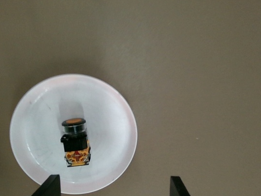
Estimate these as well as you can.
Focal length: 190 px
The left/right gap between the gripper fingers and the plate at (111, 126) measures 1.6 cm left.
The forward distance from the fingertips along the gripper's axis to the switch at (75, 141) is 10.5 cm.
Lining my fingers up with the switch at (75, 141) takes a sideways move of 6.5 cm left.
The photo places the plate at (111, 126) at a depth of 29.5 cm.
